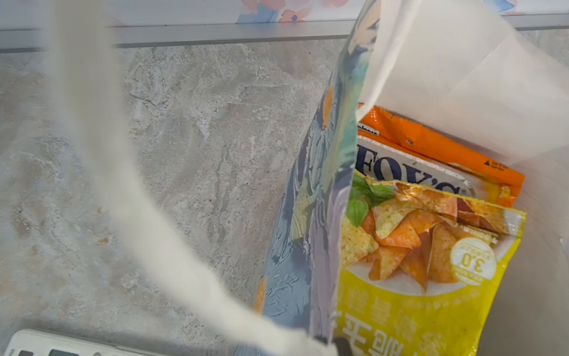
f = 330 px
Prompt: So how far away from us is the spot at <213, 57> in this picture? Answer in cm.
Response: Depth: 40.1 centimetres.

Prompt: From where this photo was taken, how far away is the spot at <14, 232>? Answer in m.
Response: Approximately 0.342 metres.

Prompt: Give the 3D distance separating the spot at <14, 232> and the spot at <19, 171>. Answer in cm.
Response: About 5.4 centimetres.

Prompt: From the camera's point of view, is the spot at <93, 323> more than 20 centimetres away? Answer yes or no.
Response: yes

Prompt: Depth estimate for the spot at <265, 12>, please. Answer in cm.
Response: Depth: 42.2 centimetres.

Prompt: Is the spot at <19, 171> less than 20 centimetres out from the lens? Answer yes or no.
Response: no

